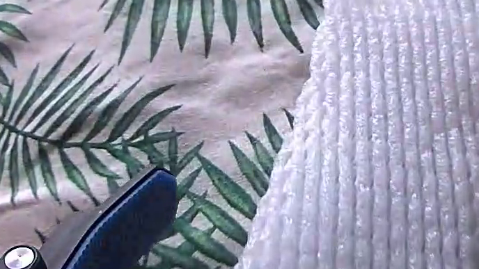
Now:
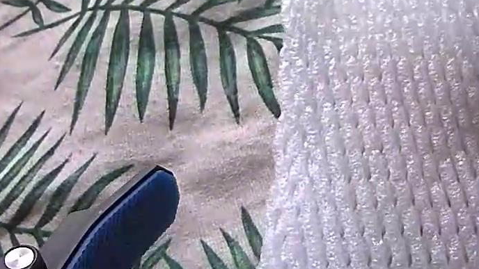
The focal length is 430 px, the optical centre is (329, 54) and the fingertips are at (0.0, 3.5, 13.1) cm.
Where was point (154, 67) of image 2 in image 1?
[192, 11]
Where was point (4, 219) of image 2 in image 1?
[54, 136]
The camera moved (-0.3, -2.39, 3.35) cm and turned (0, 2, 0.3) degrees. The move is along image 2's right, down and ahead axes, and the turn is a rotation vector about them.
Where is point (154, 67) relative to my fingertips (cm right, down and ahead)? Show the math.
In image 1: (192, 11)
Lens distortion: large, but it mostly cancels out here
Without the rotation = (192, 11) rotated by (0, -2, -0.3) degrees = (175, 11)
Disparity in y = 11 - 67 = -56 px
Pixels from centre = 11 - 54 = -43 px
Depth = (focal length * move down - pixels from centre * move ahead) / disparity = (430 * (-2.39) - (-43) * 3.35) / (-56) = (-1027.7 - (-144.05)) / (-56) = -883.65 / (-56) = 15.8 cm
Right of the camera: about -6.8 cm
Down from the camera: about 0.5 cm
Offset = (right, down, depth) - fingertips = (-6.8, 0.5, 15.8) - (0.0, 3.5, 13.1) = (-6.8, -3.0, 2.7) cm
If I closed now, would that point be between the fingertips? no
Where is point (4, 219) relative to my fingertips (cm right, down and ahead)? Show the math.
In image 1: (54, 136)
Lens distortion: too large to triangulate
Depth by eye: about 11.2 cm
Right of the camera: about -11.6 cm
Down from the camera: about 5.9 cm
Offset = (right, down, depth) - fingertips = (-11.6, 5.9, 11.2) - (0.0, 3.5, 13.1) = (-11.6, 2.4, -1.9) cm
If I closed now, would that point be between the fingertips? no
